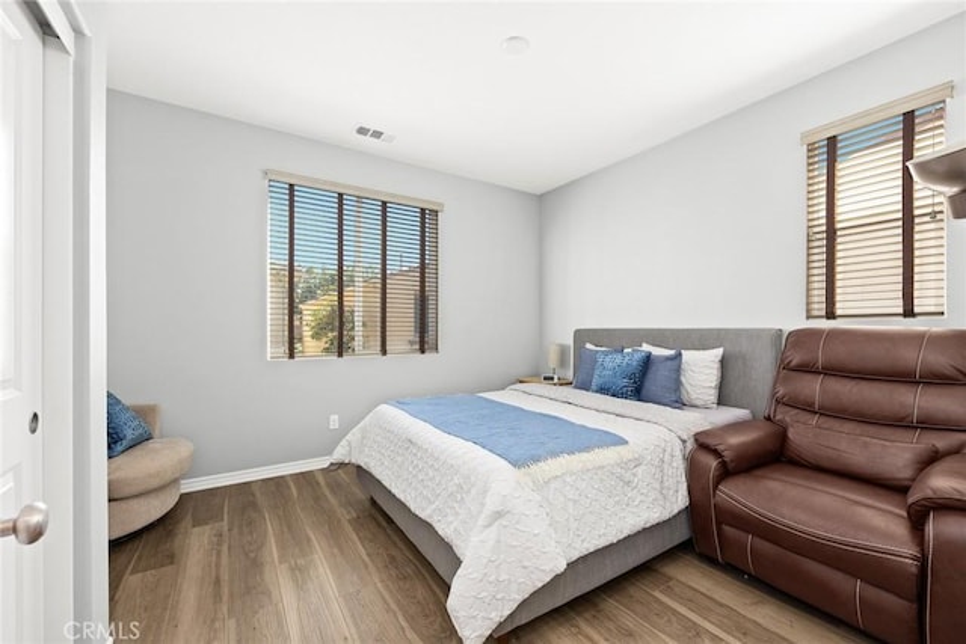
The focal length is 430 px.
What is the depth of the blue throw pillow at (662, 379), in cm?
290.6
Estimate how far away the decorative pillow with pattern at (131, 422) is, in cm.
252.3
